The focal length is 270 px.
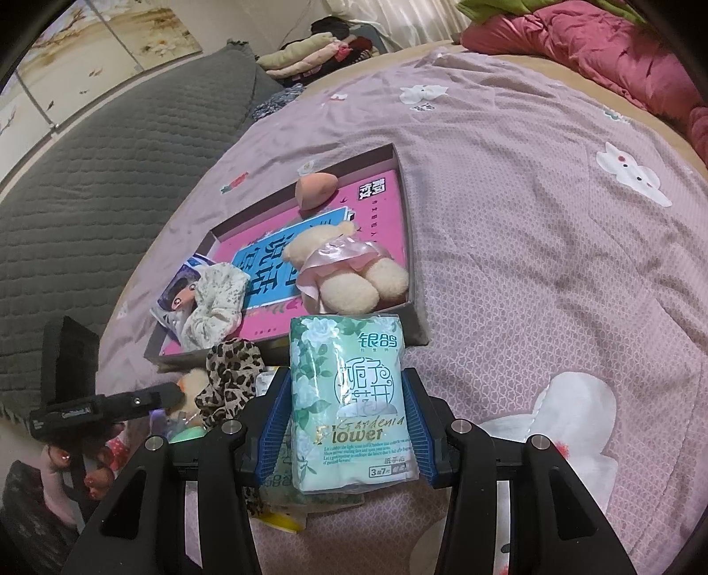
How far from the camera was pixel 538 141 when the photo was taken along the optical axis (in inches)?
7.74

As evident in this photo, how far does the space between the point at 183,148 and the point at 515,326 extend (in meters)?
1.12

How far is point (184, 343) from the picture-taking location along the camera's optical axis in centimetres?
22.7

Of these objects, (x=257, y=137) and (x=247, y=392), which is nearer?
(x=247, y=392)

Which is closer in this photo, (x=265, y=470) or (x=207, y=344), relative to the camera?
(x=265, y=470)

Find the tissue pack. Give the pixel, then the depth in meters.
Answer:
[350, 398], 0.102 meters

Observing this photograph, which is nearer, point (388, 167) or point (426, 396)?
point (426, 396)

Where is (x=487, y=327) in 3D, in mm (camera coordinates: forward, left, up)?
(139, -77, -14)

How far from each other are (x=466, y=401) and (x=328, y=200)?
0.27 m

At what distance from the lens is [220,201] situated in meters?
0.50

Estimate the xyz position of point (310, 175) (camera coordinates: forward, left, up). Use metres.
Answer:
(0.284, 0.044, 0.144)

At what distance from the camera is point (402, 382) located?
110mm

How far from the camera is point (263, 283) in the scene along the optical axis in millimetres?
260

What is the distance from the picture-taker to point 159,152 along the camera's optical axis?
0.68 m

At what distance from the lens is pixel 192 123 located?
0.80 meters

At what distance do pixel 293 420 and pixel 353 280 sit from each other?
0.08m

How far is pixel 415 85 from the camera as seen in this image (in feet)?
1.37

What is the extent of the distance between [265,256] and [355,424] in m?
0.24
